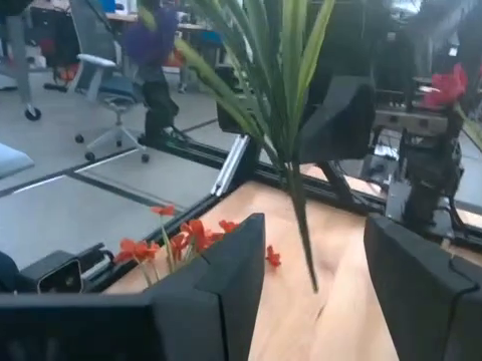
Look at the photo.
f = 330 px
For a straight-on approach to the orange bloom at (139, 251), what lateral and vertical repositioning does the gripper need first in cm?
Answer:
19.3 centimeters to the left, 17.0 centimeters down.
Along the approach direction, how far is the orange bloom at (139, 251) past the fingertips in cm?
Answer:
24.8 centimeters.
